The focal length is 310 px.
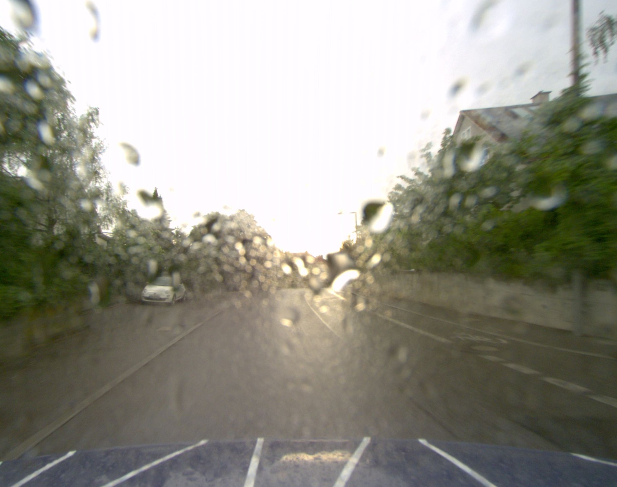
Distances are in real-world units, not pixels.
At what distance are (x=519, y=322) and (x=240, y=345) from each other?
7.60 metres

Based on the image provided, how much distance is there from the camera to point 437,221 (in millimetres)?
13011

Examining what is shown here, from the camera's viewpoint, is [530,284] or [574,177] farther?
[530,284]

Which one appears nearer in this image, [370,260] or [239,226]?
[370,260]

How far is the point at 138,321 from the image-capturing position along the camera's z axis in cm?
1038

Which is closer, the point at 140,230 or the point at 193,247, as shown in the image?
the point at 140,230

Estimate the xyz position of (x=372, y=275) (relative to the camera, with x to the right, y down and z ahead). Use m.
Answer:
(4.69, 2.60, 25.41)

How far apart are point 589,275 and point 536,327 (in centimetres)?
187

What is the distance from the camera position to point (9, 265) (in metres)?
5.56

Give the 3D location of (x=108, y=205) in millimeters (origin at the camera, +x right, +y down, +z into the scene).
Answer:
(-13128, -2520, 19166)

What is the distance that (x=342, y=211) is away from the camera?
3523 cm

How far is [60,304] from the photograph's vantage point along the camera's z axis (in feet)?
23.4

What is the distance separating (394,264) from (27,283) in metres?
17.4

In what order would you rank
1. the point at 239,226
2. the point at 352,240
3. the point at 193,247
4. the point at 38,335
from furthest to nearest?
1. the point at 352,240
2. the point at 239,226
3. the point at 193,247
4. the point at 38,335

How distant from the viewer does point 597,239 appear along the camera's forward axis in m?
7.23

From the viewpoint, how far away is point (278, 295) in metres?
24.0

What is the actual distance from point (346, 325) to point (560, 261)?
5.30m

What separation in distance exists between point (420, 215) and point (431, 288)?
3.19 metres

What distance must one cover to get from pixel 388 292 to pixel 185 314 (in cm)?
1291

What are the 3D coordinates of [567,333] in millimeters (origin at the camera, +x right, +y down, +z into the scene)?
(5782, 2114, 7970)

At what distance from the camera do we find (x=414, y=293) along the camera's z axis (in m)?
16.3

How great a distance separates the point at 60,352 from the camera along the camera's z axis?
6.09m

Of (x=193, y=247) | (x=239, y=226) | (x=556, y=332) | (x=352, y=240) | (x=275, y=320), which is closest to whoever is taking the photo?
(x=556, y=332)
